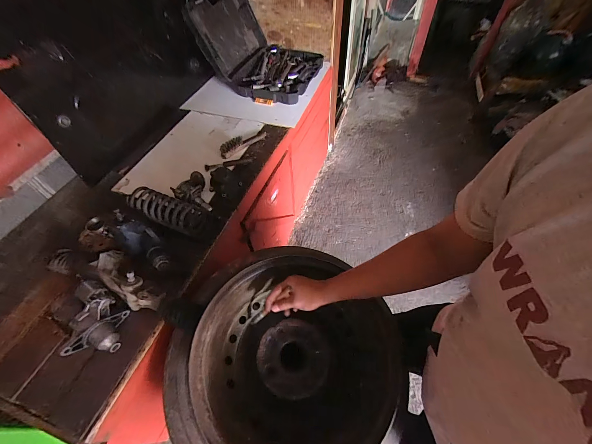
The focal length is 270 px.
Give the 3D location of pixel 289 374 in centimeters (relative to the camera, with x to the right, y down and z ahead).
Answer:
(-1.5, 33.1, 58.1)

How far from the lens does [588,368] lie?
17.5 centimetres

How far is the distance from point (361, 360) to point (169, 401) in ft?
1.391

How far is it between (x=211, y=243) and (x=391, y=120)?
1955mm

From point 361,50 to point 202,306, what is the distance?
7.992ft

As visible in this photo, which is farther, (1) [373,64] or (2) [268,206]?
(1) [373,64]

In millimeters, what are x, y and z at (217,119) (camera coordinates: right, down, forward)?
(-340, -441, 1152)

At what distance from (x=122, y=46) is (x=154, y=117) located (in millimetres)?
275

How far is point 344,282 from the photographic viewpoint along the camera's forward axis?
501 mm

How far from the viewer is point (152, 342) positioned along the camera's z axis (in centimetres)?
64.1

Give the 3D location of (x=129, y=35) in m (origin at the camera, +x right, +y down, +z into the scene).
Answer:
(-0.600, -0.674, 0.966)

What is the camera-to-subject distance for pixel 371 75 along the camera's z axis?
2391 millimetres

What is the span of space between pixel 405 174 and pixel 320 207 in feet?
2.161

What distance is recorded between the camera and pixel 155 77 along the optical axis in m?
1.108

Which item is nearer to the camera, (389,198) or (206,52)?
(206,52)

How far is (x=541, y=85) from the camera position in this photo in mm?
1787

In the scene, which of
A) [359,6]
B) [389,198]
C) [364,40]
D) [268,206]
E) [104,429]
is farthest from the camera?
[364,40]

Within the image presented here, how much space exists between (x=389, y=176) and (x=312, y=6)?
1064 millimetres

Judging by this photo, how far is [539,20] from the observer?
1723 millimetres

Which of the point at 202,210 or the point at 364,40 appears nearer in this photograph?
the point at 202,210

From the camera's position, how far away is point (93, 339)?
0.590m

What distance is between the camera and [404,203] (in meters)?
1.694

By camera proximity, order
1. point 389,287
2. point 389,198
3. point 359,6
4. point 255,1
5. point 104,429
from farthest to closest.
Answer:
point 359,6
point 389,198
point 255,1
point 104,429
point 389,287
